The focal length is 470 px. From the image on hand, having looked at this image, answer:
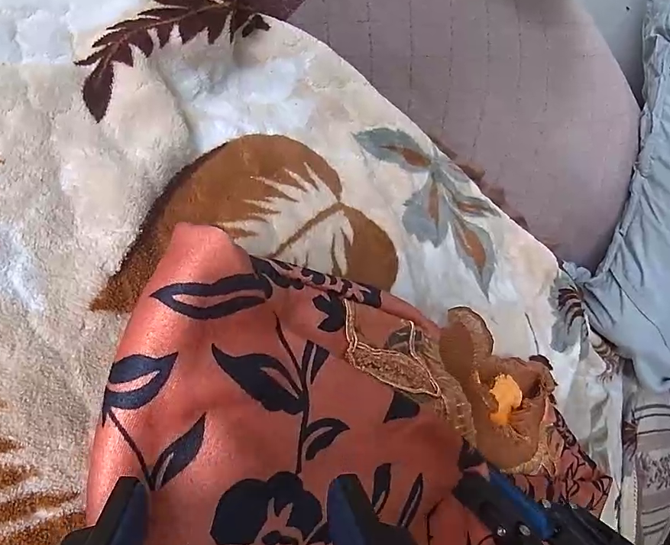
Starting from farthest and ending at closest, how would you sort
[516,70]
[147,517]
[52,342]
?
1. [516,70]
2. [52,342]
3. [147,517]

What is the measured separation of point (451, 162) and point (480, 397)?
192 millimetres

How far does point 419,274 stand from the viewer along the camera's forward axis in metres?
0.281

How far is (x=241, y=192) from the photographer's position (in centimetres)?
20.7

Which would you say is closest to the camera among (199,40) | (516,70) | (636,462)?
(199,40)

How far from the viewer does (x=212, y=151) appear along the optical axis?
8.03 inches

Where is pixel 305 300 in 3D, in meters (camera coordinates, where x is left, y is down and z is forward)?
(0.012, 0.011, 0.191)

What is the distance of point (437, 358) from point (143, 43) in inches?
7.97

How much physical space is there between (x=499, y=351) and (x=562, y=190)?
0.227 m

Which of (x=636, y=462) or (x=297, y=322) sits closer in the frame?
(x=297, y=322)

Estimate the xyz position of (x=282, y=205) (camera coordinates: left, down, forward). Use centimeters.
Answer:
(2.4, -3.2, 22.3)

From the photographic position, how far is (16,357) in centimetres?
11.7

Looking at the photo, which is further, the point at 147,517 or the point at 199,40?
the point at 199,40

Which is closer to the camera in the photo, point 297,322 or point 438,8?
point 297,322

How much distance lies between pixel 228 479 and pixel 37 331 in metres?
0.075

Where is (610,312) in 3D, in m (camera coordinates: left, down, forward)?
(-0.318, 0.027, 0.476)

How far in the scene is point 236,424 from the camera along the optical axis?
124 mm

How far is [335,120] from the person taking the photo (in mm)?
276

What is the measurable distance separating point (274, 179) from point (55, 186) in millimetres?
104

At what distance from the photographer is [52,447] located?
115 mm

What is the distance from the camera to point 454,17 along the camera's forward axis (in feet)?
1.031

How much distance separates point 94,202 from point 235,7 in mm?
135

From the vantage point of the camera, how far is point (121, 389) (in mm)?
111
